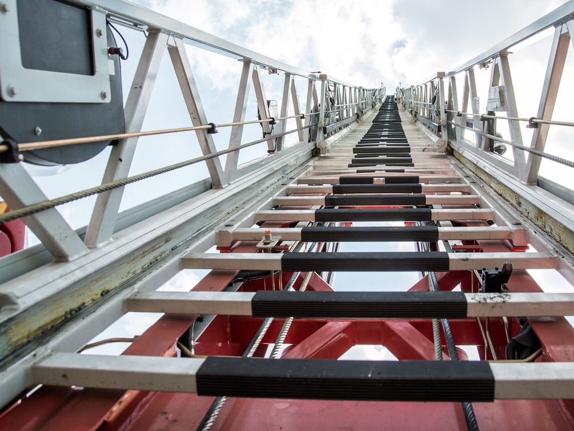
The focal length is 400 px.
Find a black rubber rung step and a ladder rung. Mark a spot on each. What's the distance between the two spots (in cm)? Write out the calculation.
Black rubber rung step: pixel (347, 378), depth: about 43.0 cm
Ladder rung: pixel (364, 379), depth: about 42.9 cm
Offset across the image: about 1.8 cm
Depth offset = 43.0 - 42.9 = 0.1 cm
Total distance = sqrt(offset across the image^2 + depth offset^2) = sqrt(1.8^2 + 0.1^2) = 1.8 cm
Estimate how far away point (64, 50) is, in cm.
51.7
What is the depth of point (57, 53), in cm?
50.9
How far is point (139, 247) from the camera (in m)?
0.622
